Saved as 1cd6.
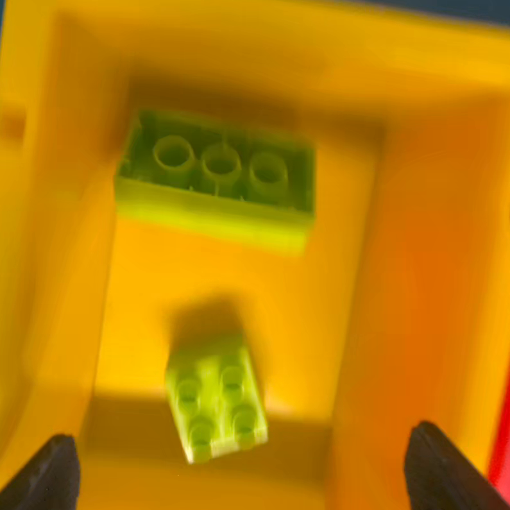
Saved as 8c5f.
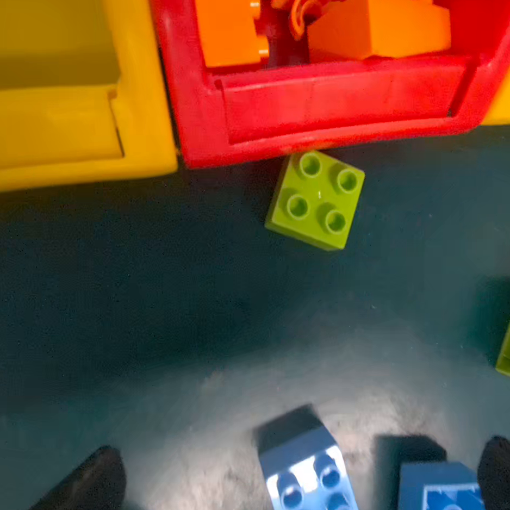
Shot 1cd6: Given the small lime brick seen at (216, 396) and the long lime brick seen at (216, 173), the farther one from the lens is the small lime brick.
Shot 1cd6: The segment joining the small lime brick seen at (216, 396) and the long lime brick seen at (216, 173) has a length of 77 mm.
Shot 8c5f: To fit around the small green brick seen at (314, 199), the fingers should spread 34 mm.
